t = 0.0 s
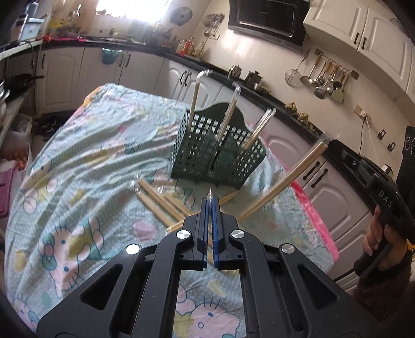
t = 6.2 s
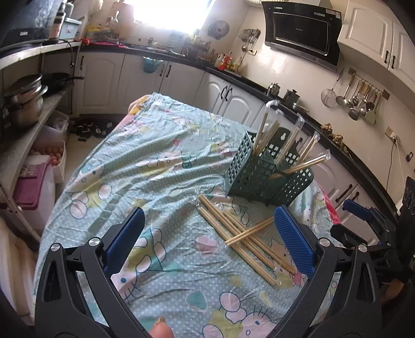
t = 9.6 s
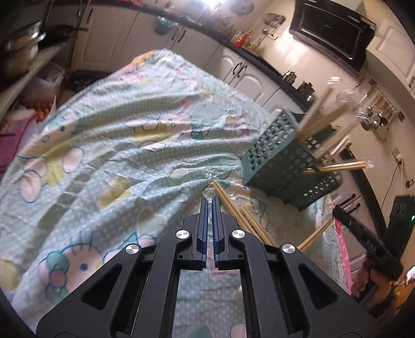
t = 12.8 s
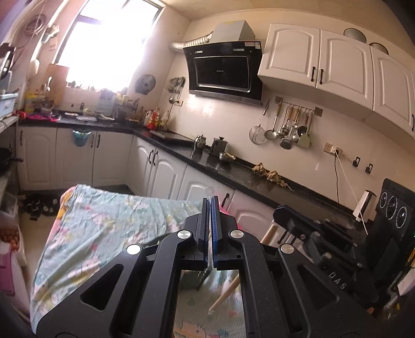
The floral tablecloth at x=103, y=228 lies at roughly 426 mm from the camera.
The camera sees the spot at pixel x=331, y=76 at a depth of 693 mm.
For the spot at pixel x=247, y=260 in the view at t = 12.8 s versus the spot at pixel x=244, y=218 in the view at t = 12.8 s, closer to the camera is the spot at pixel x=247, y=260 in the view at t = 12.8 s.
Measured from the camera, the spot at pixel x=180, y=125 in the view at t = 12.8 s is 1896 mm away.
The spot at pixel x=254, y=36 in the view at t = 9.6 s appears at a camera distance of 1446 mm.
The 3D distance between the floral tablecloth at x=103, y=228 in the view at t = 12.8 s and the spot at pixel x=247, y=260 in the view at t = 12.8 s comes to 546 mm.
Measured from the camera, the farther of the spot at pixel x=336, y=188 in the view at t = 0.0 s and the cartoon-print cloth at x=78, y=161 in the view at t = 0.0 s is the spot at pixel x=336, y=188 in the view at t = 0.0 s.
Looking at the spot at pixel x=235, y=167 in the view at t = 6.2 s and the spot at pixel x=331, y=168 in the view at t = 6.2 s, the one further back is the spot at pixel x=331, y=168 in the view at t = 6.2 s.
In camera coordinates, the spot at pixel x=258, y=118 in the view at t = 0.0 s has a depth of 848 mm.
